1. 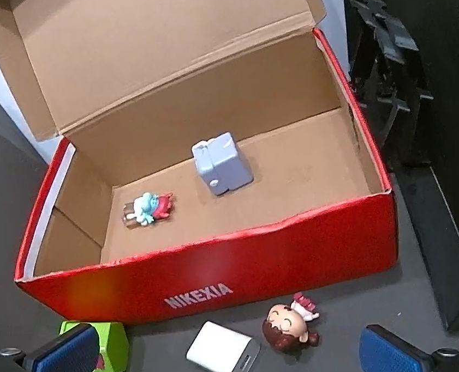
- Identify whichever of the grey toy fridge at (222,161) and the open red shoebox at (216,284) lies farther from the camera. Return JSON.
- {"value": "grey toy fridge"}
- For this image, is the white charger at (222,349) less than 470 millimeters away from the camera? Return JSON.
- {"value": true}
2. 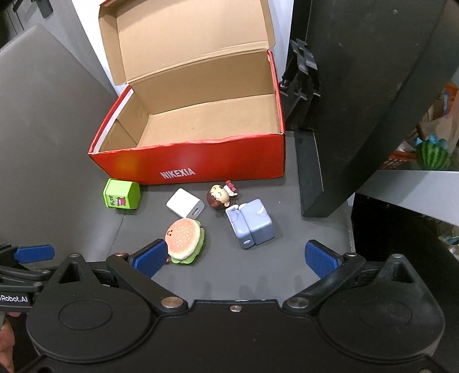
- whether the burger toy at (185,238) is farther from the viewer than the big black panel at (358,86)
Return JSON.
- {"value": true}
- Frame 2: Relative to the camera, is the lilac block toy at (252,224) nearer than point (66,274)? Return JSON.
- {"value": false}
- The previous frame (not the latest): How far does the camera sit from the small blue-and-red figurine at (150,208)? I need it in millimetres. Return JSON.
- {"value_mm": 449}
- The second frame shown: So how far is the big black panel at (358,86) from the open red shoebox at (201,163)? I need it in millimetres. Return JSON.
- {"value_mm": 229}
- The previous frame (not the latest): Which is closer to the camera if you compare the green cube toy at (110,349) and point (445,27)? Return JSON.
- {"value": "point (445,27)"}
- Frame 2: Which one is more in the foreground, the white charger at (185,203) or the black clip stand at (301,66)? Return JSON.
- {"value": "black clip stand"}
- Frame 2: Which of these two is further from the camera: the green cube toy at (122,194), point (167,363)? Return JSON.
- {"value": "green cube toy at (122,194)"}
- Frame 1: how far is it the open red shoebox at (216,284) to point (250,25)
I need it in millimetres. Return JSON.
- {"value_mm": 248}
